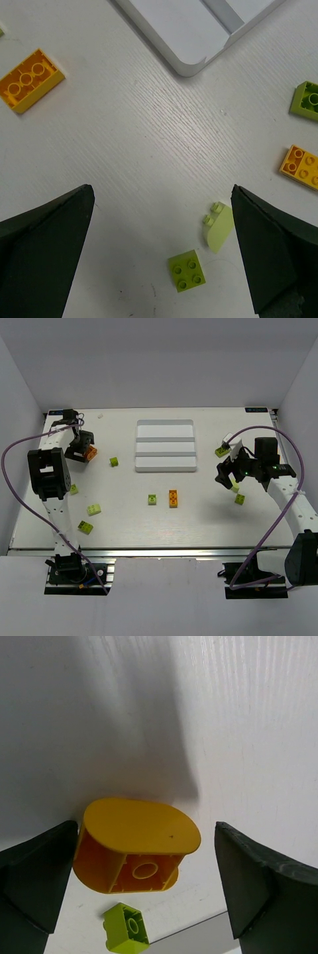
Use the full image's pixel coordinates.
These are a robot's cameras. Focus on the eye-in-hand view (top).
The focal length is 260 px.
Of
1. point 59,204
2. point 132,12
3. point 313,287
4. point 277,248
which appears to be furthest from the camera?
point 132,12

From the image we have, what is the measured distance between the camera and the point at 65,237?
4.53 inches

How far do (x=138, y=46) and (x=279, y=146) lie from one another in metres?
0.198

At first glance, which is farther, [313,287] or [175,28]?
[175,28]

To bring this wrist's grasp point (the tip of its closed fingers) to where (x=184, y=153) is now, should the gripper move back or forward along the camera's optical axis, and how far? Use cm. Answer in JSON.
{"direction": "forward", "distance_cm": 14.2}

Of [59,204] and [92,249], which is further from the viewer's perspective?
[92,249]

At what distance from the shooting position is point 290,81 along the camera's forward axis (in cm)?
29.5

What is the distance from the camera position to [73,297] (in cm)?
28.5

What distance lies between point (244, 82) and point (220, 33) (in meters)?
0.063

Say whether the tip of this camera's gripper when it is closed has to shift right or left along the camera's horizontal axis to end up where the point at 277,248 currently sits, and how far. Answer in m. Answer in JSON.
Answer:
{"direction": "right", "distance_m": 0.038}

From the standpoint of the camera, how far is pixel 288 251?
7.6 centimetres

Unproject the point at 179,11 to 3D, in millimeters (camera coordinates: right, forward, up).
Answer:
(23, 297, 170)

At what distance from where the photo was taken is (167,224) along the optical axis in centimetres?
28.8

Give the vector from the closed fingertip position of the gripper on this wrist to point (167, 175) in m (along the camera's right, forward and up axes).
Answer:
(0.008, 0.141, 0.001)

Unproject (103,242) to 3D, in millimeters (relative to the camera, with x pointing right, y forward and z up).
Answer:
(-61, 287, -92)

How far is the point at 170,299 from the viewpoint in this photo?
0.284 metres

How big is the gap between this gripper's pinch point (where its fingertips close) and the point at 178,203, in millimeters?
144

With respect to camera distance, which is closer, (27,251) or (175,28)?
(27,251)

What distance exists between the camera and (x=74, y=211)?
0.408 ft

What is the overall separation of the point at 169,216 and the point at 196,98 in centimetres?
13.7

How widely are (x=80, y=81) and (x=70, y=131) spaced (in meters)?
0.057

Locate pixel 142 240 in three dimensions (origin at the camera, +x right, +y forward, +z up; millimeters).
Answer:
(-18, 287, -90)

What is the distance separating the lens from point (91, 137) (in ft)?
0.962

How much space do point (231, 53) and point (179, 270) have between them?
9.75 inches

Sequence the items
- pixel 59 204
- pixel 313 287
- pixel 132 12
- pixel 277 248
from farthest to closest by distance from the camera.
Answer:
pixel 132 12 > pixel 59 204 > pixel 277 248 > pixel 313 287

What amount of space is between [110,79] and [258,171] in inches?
7.76

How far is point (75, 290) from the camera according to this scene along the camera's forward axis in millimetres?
285
